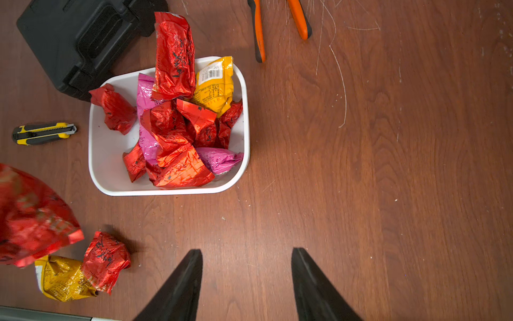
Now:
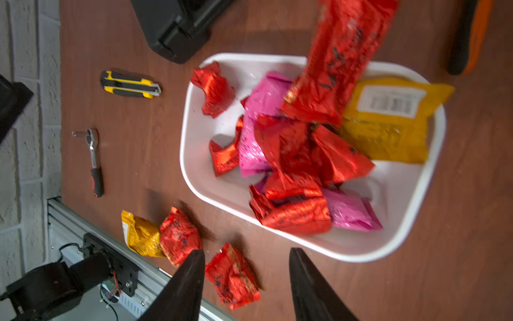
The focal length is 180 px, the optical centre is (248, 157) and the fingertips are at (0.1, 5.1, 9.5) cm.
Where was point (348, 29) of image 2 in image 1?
[176, 41]
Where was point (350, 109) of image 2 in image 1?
[196, 86]
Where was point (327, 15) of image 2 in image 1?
[159, 34]
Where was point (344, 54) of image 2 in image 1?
[180, 55]
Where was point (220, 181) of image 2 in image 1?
[135, 184]
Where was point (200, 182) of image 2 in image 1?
[114, 186]
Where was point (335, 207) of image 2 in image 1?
[208, 156]
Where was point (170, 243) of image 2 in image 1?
[94, 266]
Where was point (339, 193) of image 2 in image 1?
[210, 147]
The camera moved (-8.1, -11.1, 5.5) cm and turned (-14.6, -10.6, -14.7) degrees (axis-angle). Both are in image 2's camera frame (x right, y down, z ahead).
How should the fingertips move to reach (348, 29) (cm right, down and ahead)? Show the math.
Same point in image 1: (176, 41)
Lens distortion: small
With the camera's turn undone = (176, 41) rotated by (14.6, 10.6, 14.7) degrees = (243, -45)
Parallax in x = 243 - 348 = -105 px
Pixels from centre = 243 - 248 = -5 px
Depth = (focal length × move right - pixels from centre × move ahead) / parallax = (180 × (-8.1) - (-5) × 5.5) / (-105) = (-1458 - (-27.5)) / (-105) = -1430.5 / (-105) = 13.6 cm
Right of the camera ≈ 7.6 cm
Down from the camera ≈ -9.1 cm
From the fingertips = (right, down, depth) - fingertips = (7.6, -9.1, 13.6) - (0.1, 5.1, 9.5) = (7.5, -14.2, 4.1) cm
Would closing now pinch that exact spot? no
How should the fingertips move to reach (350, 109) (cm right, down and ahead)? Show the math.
Same point in image 1: (196, 86)
Lens distortion: small
With the camera's turn undone = (196, 86) rotated by (14.6, 10.6, 14.7) degrees = (253, 21)
Parallax in x = 253 - 350 = -97 px
Pixels from centre = 253 - 248 = 5 px
Depth = (focal length × move right - pixels from centre × move ahead) / parallax = (180 × (-8.1) - 5 × 5.5) / (-97) = (-1458 - 27.5) / (-97) = -1485.5 / (-97) = 15.3 cm
Right of the camera ≈ 8.7 cm
Down from the camera ≈ -3.9 cm
From the fingertips = (right, down, depth) - fingertips = (8.7, -3.9, 15.3) - (0.1, 5.1, 9.5) = (8.6, -9.0, 5.8) cm
Would closing now pinch that exact spot? no
